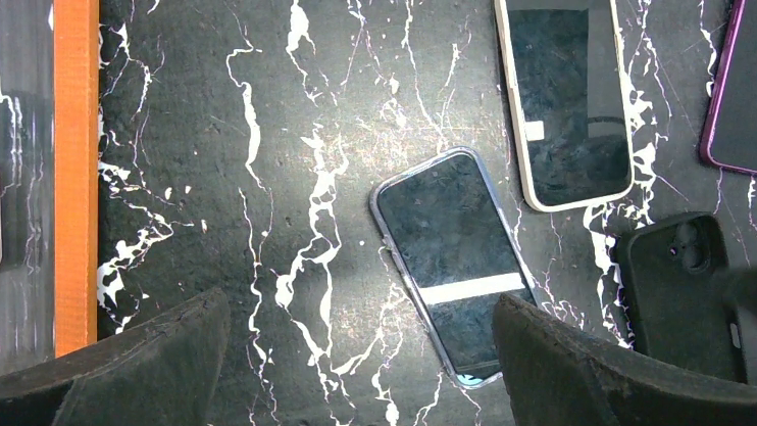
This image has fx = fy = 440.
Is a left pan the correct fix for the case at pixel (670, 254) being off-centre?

No

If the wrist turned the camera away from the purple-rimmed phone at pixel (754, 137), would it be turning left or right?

Left

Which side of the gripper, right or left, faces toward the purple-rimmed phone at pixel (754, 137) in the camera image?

Right

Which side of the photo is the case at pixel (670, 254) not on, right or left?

Left

